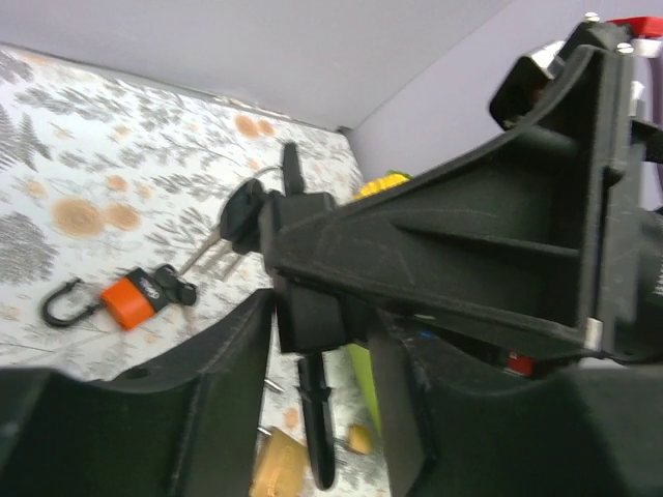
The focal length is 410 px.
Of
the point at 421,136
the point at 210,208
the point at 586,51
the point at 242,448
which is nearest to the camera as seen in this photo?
the point at 242,448

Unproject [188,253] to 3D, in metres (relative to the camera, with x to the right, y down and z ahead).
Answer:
(-0.144, 0.001, 0.433)

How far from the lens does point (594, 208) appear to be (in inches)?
4.24

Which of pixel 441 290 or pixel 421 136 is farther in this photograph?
pixel 421 136

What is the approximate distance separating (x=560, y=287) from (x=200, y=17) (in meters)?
0.49

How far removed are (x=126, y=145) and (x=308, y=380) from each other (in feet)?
1.28

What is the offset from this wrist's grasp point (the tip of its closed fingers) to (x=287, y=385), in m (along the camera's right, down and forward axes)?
(-0.039, 0.130, 0.302)

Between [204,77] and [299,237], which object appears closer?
[299,237]

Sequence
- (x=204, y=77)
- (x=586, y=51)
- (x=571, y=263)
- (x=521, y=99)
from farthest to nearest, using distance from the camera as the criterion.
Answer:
(x=204, y=77)
(x=521, y=99)
(x=586, y=51)
(x=571, y=263)

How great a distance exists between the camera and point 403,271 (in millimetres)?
113

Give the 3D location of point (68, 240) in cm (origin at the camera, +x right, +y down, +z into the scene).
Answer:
(-22.3, -1.0, 35.3)

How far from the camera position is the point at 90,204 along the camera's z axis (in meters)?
0.38

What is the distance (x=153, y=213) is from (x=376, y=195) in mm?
361

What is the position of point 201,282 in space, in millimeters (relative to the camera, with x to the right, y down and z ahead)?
(-129, 32, 429)

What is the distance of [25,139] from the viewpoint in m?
0.36

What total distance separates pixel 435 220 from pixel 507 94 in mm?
127

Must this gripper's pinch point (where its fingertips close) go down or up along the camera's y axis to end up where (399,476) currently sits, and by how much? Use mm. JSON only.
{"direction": "down", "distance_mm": 22}

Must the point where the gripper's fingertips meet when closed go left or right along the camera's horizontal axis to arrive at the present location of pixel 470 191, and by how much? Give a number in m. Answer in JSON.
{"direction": "right", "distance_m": 0.046}

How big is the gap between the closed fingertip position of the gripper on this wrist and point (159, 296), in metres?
0.26

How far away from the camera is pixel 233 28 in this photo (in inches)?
19.40

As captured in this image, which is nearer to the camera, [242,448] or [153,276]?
[242,448]

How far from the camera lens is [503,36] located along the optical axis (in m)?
0.63

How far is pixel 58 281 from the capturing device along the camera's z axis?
33.3cm

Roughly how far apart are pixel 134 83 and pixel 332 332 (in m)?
0.47

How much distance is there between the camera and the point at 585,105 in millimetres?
125

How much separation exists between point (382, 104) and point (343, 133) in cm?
9.8

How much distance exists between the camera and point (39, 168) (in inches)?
14.21
